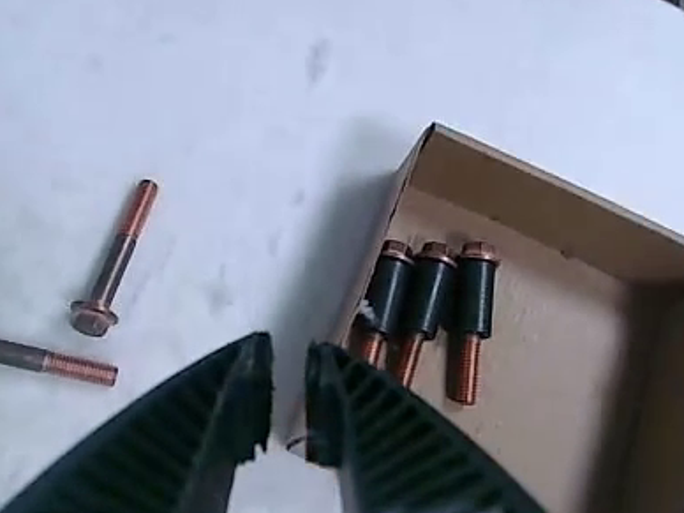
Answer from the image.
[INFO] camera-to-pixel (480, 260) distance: 14 inches.
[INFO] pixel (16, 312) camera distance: 13 inches.
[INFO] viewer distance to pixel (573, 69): 17 inches.
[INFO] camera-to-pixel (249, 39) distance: 15 inches.
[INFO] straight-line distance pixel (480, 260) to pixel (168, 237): 6 inches.
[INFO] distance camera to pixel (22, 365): 12 inches.
